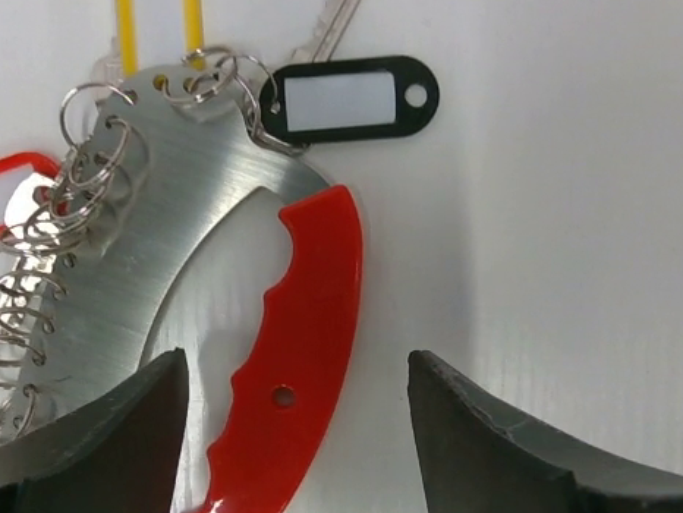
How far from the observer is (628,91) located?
0.157m

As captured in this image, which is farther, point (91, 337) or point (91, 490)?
point (91, 337)

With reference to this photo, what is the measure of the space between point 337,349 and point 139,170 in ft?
0.245

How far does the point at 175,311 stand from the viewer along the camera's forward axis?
0.159m

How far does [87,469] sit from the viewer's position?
7.7 centimetres

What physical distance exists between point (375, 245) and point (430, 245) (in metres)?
0.015

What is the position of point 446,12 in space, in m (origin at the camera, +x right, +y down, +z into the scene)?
(0.028, -0.065, 0.160)

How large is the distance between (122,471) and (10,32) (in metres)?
0.139

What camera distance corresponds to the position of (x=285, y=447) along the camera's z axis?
15.4 cm

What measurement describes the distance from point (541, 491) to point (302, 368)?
0.092m

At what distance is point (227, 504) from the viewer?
0.154 metres

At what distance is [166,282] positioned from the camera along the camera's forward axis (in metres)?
0.160

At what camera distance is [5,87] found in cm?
16.4

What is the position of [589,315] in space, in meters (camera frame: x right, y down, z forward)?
(0.066, 0.016, 0.155)

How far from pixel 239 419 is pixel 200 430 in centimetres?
1.3

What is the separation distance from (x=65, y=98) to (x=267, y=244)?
0.239 ft

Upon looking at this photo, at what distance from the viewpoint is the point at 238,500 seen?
154 millimetres

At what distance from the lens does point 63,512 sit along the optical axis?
7.0 centimetres

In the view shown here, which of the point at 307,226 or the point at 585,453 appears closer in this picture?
the point at 585,453

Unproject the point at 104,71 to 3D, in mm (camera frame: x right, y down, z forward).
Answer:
(-68, -53, 163)
